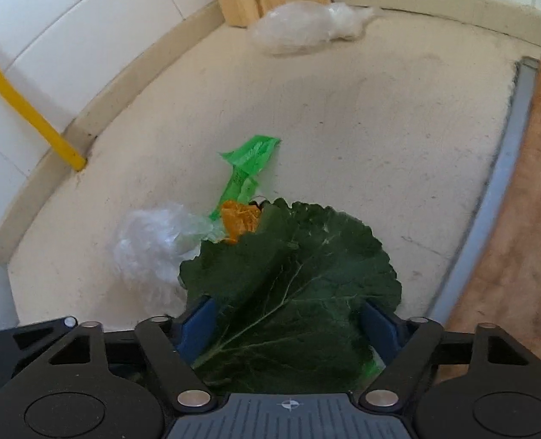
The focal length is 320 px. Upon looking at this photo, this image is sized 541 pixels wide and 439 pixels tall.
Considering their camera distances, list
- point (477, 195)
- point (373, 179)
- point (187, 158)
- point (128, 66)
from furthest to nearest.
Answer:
1. point (128, 66)
2. point (187, 158)
3. point (373, 179)
4. point (477, 195)

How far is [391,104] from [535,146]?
122mm

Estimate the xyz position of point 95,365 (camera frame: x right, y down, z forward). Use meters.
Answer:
(-0.043, 0.034, 0.062)

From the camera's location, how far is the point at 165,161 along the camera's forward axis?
0.30 m

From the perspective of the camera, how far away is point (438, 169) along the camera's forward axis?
0.19 meters

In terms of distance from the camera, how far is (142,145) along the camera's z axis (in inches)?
12.99

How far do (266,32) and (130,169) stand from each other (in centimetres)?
20.1

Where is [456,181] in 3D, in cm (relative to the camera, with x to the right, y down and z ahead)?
(11.9, -2.6, 18.0)

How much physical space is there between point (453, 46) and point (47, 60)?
18.84 inches

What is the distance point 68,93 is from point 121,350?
413 millimetres

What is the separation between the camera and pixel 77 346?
0.239ft

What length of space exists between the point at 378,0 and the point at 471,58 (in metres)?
0.16

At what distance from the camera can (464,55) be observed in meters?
0.24

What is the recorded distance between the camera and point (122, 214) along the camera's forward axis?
0.916 ft

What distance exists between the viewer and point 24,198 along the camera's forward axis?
0.34 meters

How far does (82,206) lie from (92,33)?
0.24m

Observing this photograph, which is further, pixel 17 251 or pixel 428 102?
pixel 17 251

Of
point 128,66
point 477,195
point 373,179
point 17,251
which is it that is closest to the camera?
point 477,195

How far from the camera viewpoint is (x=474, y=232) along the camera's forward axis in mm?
154

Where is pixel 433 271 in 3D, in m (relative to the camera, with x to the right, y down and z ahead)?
(0.089, 0.028, 0.158)

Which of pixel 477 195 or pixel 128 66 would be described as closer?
pixel 477 195

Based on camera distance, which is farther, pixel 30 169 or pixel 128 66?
pixel 128 66

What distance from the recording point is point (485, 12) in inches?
9.26
